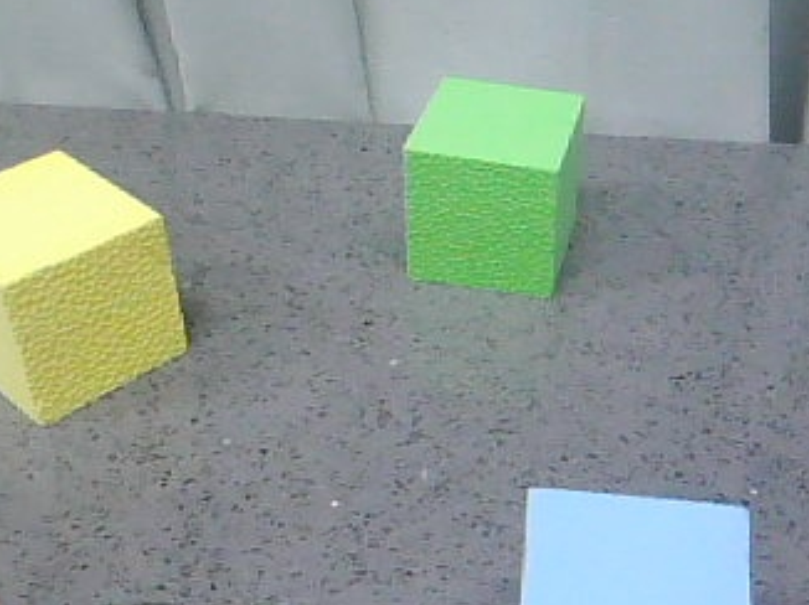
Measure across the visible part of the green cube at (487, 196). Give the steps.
Actual size ≈ 8.1 cm
Edges: (476, 285), (502, 86)
Size in pixels = √((502 - 476)² + (285 - 86)²) = 201 px
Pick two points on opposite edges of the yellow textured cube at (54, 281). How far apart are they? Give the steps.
Actual size ≈ 8.4 cm
Edges: (11, 170), (99, 396)
Size in pixels = √((99 - 11)² + (396 - 170)²) = 243 px
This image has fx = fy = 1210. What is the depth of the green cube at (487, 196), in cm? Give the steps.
Distance from the camera = focal length · actual size / size in pixels = 1210 · 8.1 / 201 = 48.8 cm
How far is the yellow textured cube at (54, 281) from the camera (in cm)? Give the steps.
Distance from the camera = focal length · actual size / size in pixels = 1210 · 8.4 / 243 = 41.8 cm
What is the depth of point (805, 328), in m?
0.488
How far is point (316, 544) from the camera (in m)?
0.387
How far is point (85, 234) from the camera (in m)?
0.406
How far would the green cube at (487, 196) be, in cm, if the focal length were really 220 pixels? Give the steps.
Distance from the camera = focal length · actual size / size in pixels = 220 · 8.1 / 201 = 8.9 cm
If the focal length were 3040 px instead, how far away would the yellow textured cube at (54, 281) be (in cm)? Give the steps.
Distance from the camera = focal length · actual size / size in pixels = 3040 · 8.4 / 243 = 105.1 cm
